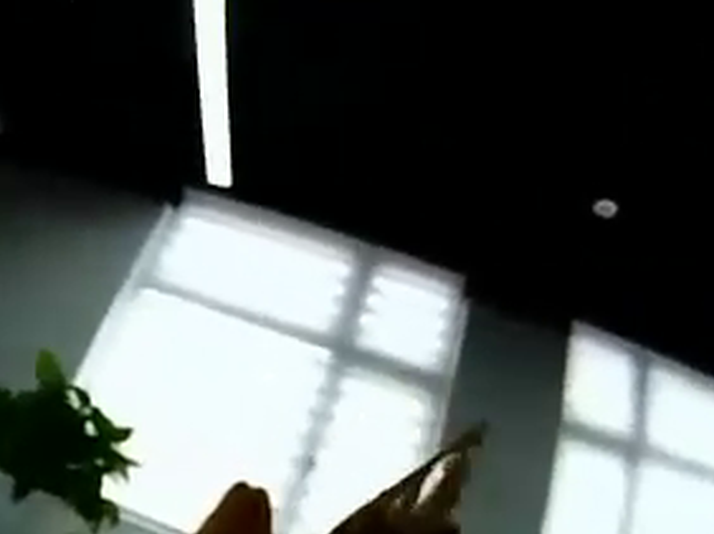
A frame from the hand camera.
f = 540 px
1. depth of the green plant near (51, 436)
I need it in m.
I'd say 0.83 metres.
2. Quick one: point (381, 244) nearer the lens than point (322, 406)? Return a boolean.
false
3. Give me the range from the camera to point (193, 193). I need it in m.
Maybe 3.04 metres.
4. how about point (224, 54), is it farther than 0.9 metres from the camera
Return a boolean.
true
